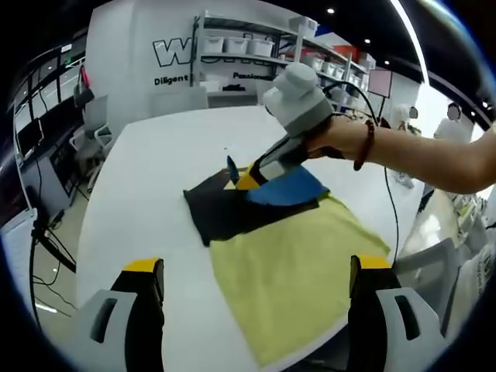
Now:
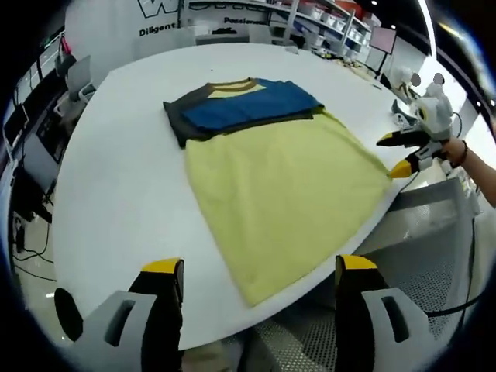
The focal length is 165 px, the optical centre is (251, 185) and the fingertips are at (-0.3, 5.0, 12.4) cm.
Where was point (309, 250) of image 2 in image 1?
[311, 326]
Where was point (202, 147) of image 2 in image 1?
[224, 245]
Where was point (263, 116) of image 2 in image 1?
[275, 212]
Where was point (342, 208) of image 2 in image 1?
[341, 290]
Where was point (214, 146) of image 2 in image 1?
[234, 246]
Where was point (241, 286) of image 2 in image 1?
[256, 353]
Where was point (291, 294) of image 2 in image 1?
[294, 357]
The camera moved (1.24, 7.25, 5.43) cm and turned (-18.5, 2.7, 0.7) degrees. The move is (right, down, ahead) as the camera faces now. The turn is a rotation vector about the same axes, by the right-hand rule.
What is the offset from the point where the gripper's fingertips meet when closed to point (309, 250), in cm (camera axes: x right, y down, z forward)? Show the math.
Same point in image 1: (311, 326)
Lens distortion: too large to triangulate
Estimated depth ≈ 17.7 cm
Right of the camera ≈ 6.9 cm
Down from the camera ≈ 7.7 cm
From the fingertips = (right, down, depth) - fingertips = (6.9, 7.7, 17.7) - (-0.3, 5.0, 12.4) = (7.2, 2.7, 5.3) cm
Between the fingers? no
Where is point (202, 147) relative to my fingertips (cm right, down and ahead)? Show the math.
Same point in image 1: (224, 245)
Lens distortion: too large to triangulate
Estimated depth ≈ 23.5 cm
Right of the camera ≈ -7.4 cm
Down from the camera ≈ -5.7 cm
From the fingertips = (right, down, depth) - fingertips = (-7.4, -5.7, 23.5) - (-0.3, 5.0, 12.4) = (-7.1, -10.7, 11.1) cm
Between the fingers? no
